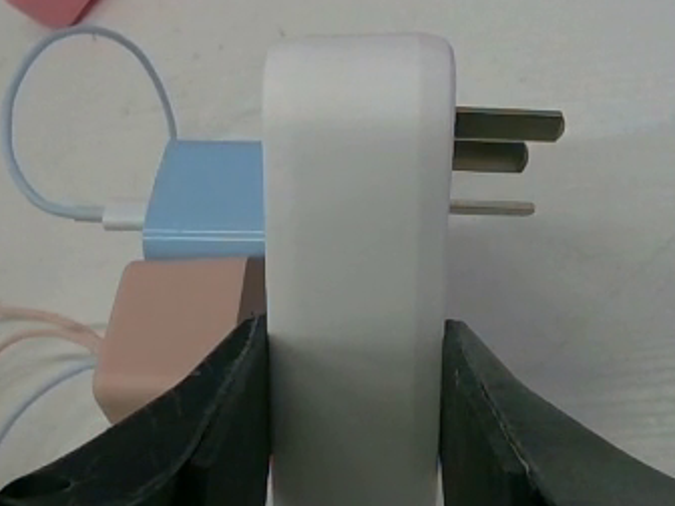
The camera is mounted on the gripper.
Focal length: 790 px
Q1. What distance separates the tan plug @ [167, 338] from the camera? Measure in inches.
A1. Around 7 inches.

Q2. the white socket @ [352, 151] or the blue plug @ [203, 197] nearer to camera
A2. The white socket.

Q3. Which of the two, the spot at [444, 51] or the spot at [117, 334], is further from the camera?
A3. The spot at [117, 334] is the more distant one.

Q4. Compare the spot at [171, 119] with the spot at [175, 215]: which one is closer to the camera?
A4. The spot at [175, 215] sits closer.

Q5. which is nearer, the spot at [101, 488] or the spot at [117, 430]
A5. the spot at [101, 488]

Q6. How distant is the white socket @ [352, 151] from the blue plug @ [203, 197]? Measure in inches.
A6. My estimate is 3 inches.

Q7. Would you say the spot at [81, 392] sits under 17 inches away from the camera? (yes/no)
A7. yes

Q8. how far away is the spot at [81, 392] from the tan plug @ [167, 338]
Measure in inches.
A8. Close to 6 inches.

